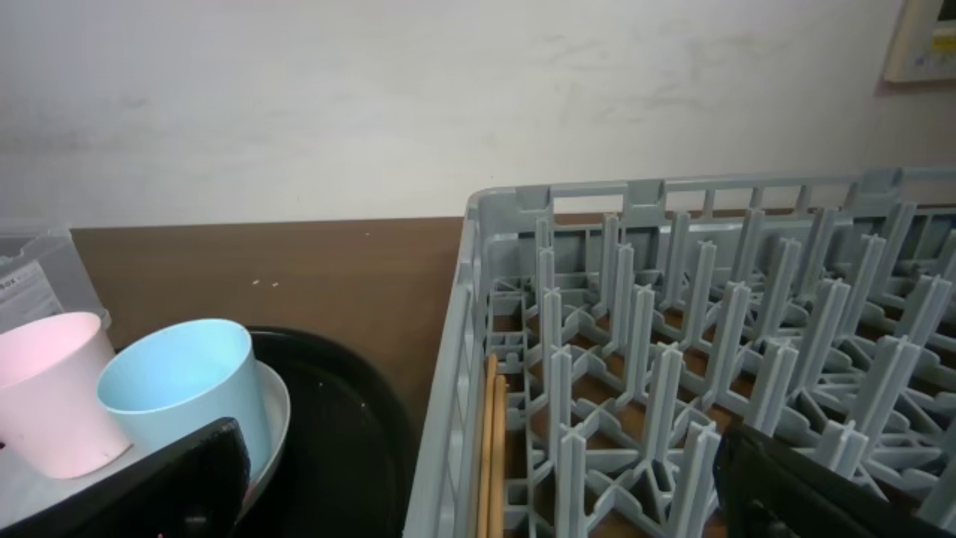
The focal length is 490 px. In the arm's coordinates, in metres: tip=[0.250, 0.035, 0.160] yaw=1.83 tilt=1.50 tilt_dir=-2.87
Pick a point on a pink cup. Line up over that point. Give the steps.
Pink cup: pixel (44, 390)
Spot straight below the gripper: below the image
Error right in the image ~ -0.242 m
Error up in the image ~ 0.126 m
Image right, in the arm's axes = (cos(yaw), sin(yaw)) = (cos(1.83), sin(1.83)) = (-0.256, 0.967)
Image up, in the arm's axes = (-sin(yaw), cos(yaw)) = (-0.967, -0.256)
Move = error right * image right + error up * image up = -0.242 * (-0.256, 0.967) + 0.126 * (-0.967, -0.256) = (-0.060, -0.266) m
New position = tip + move = (0.250, 0.035) + (-0.060, -0.266) = (0.190, -0.231) m
Length of the move = sqrt((-0.060)**2 + (-0.266)**2) = 0.273 m
Already lined up (within 0.02 m)? 0.273 >= 0.02, so no
